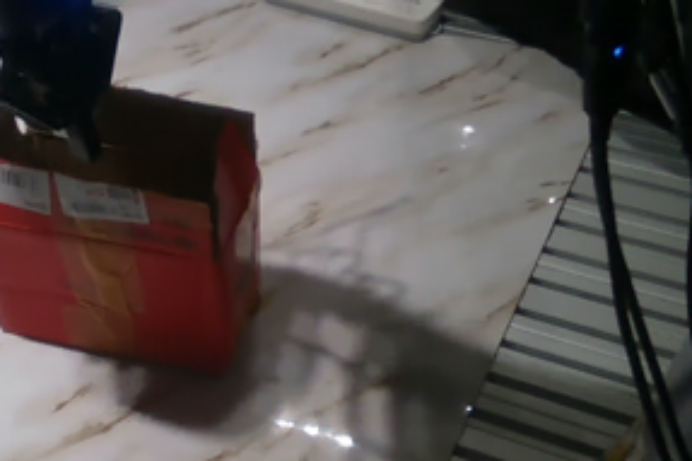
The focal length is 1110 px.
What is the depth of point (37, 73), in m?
0.764
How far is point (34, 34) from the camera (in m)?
0.749
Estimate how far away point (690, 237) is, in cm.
55.3
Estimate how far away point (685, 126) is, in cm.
53.3
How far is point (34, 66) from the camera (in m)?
0.758
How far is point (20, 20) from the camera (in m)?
0.728
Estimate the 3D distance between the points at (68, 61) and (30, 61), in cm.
3.7
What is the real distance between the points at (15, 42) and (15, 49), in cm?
0.5
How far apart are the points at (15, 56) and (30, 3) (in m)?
0.040
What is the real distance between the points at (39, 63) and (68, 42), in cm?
3.0
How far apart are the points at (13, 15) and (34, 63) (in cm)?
4.0
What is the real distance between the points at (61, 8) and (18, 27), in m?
0.033
